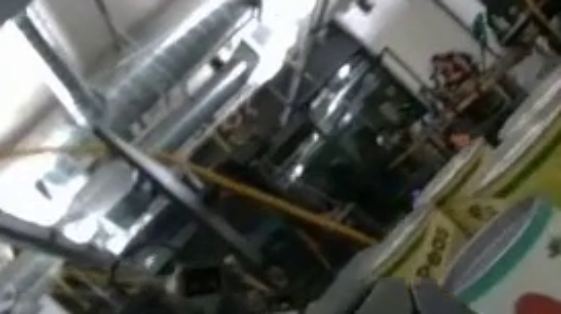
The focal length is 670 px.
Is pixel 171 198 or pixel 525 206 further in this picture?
pixel 171 198

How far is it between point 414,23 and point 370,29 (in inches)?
12.68

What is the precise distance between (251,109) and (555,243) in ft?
16.315

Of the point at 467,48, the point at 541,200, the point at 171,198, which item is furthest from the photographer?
the point at 467,48

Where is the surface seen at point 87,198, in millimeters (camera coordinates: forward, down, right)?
(4905, 299, -1357)

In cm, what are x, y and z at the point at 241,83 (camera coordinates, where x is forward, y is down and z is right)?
(516.1, -55.7, -27.8)

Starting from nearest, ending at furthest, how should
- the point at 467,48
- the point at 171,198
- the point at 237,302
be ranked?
1. the point at 237,302
2. the point at 171,198
3. the point at 467,48

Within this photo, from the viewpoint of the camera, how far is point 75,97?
4293mm

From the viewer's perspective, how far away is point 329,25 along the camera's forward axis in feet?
16.554

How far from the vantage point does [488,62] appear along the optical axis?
4830 millimetres

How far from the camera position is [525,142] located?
29.9 cm

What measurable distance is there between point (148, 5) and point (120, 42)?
13.39 inches

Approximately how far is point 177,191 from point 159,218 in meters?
3.675

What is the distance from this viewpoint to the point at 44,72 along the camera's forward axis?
3.929 m

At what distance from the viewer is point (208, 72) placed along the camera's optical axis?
5.216 meters

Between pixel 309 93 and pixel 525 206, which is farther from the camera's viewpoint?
pixel 309 93

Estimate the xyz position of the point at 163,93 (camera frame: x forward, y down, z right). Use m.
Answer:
(5.207, -0.477, -0.868)

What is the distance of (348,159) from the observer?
16.825 feet

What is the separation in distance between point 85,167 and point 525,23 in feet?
10.556

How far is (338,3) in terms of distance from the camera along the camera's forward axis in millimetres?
4918

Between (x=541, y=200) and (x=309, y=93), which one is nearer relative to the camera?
(x=541, y=200)

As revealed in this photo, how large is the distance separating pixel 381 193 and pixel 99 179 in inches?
82.37

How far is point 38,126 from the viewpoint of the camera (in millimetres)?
4298
